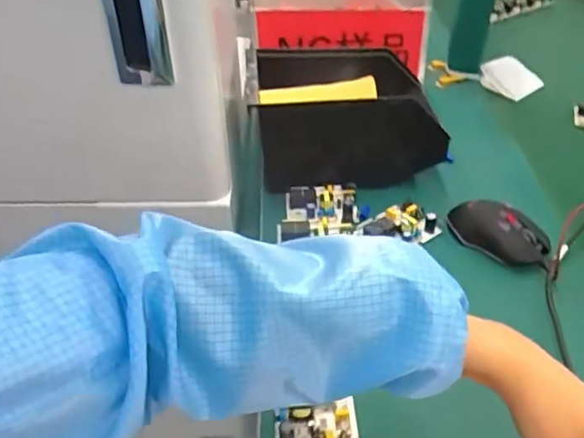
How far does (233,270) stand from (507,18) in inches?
45.05

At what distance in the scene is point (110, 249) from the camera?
32.1 centimetres

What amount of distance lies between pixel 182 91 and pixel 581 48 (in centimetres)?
111.4

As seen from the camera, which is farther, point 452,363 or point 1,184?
point 1,184

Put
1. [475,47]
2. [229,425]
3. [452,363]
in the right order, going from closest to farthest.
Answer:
[452,363] → [229,425] → [475,47]

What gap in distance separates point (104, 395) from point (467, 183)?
541mm

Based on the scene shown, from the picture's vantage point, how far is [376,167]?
698 mm

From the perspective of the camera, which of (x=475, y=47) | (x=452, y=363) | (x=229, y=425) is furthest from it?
(x=475, y=47)

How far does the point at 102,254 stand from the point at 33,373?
0.073 meters

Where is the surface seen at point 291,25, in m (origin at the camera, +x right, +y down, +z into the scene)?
(0.005, -0.264, 0.832)

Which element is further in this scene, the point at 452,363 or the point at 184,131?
the point at 184,131

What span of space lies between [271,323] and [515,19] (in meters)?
1.176

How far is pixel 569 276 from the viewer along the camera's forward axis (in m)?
0.570

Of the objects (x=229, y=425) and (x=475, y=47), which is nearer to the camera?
(x=229, y=425)

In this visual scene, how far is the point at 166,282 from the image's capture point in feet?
1.041

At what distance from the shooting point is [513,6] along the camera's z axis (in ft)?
4.288

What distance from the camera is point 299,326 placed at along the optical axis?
0.328 m

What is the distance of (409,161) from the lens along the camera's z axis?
69.1cm

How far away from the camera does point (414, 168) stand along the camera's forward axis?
0.699m

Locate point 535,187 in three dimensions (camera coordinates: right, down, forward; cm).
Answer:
(32.8, -4.2, 74.3)

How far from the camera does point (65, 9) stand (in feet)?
1.698

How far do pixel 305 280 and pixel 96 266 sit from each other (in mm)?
115

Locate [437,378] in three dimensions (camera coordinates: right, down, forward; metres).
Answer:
(0.086, 0.093, 0.321)
